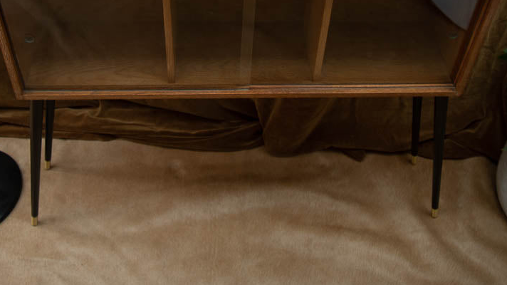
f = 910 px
Is the black tapered leg seen at (x=35, y=152) more than 0.049 metres wide, edge to edge?
A. Yes
B. No
Answer:
B
What's the depth of the black tapered leg seen at (x=35, y=152) in this frame?
A. 3.40 metres
B. 2.22 metres
Answer:
B
